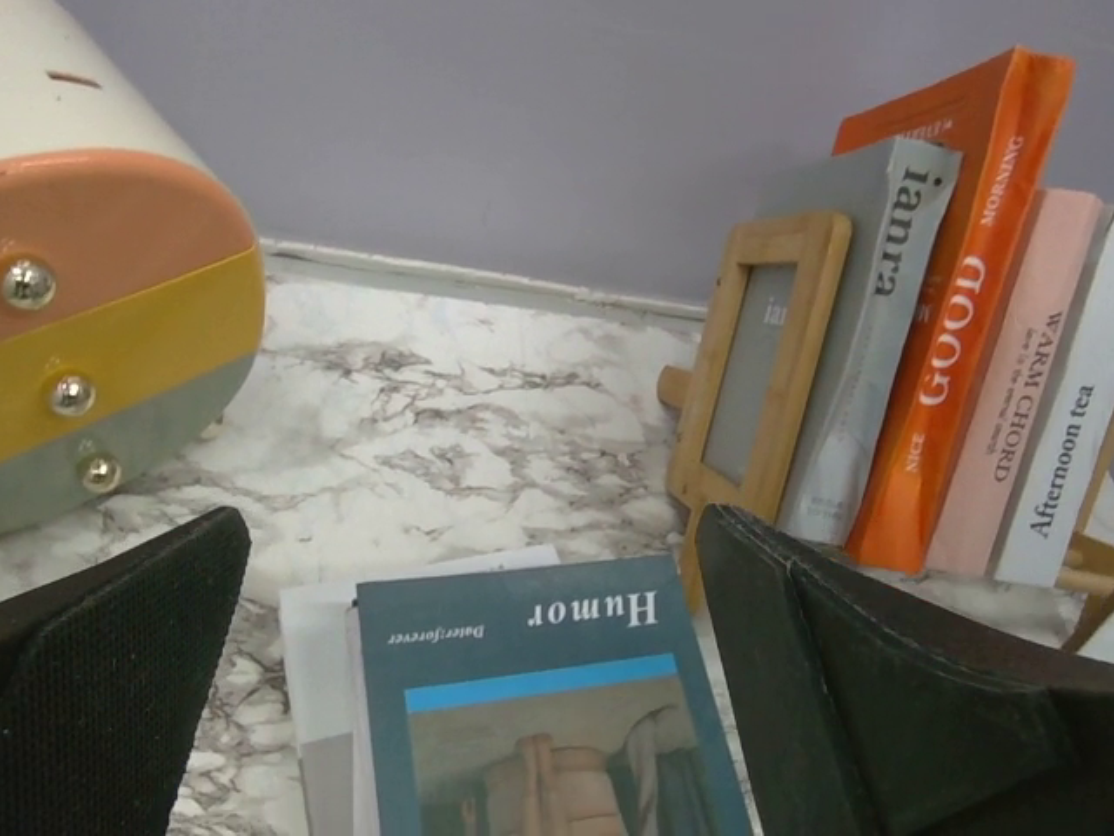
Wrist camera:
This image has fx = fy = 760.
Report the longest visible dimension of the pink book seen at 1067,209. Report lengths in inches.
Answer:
Around 8.5 in.
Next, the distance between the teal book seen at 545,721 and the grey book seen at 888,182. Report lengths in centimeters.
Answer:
Around 32.5 cm.
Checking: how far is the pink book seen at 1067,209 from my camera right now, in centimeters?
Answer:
Around 39.6 cm.
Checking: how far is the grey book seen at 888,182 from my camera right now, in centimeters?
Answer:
Around 39.1 cm.
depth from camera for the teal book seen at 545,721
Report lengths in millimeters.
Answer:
Around 354 mm.
